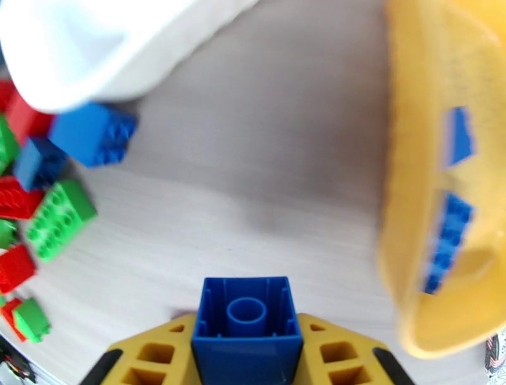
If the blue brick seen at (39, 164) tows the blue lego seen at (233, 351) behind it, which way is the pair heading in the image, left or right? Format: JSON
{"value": "left"}

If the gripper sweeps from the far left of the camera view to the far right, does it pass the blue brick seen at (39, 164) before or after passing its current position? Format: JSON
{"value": "before"}

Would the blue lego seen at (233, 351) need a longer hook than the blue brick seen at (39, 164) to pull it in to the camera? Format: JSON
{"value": "no"}

